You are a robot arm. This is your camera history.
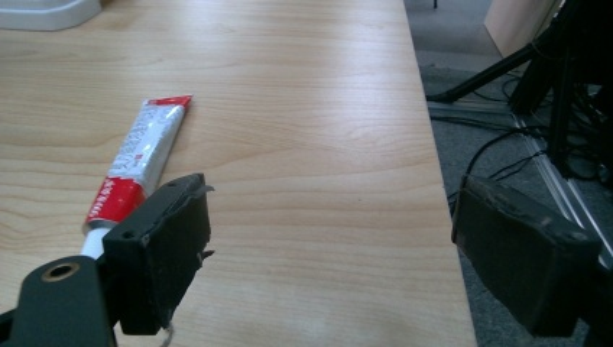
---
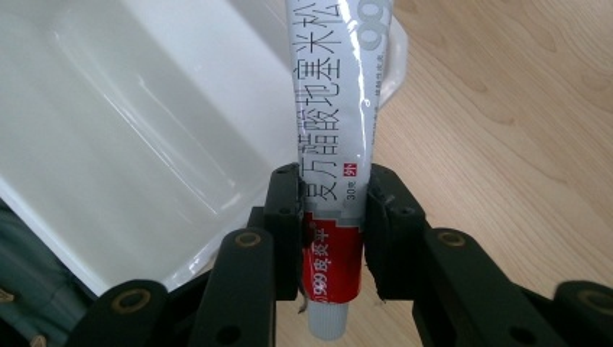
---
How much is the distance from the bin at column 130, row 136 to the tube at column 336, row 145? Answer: 23.7 centimeters.
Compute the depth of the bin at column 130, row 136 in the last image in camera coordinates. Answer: 26.5 centimeters.
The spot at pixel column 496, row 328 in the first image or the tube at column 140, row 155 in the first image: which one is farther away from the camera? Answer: The spot at pixel column 496, row 328 in the first image.
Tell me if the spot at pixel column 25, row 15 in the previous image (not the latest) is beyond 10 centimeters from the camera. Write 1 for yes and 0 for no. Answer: 1
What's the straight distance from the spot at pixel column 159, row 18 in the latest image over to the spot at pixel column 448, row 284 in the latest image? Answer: 28.4 centimeters.
